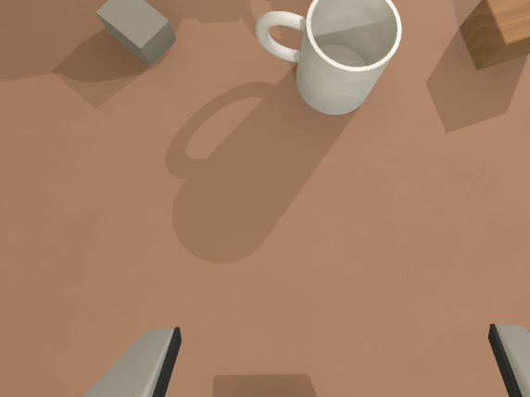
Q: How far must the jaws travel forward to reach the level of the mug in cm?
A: ~36.1 cm
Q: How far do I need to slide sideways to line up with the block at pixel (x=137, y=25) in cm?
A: 14.7 cm left
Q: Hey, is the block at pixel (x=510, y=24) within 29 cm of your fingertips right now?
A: no
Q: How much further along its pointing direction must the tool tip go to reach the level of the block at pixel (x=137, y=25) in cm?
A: ~32.9 cm
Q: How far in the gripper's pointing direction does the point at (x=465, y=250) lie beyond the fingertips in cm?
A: ~27.6 cm
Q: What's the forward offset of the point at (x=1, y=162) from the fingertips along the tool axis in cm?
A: ~28.5 cm
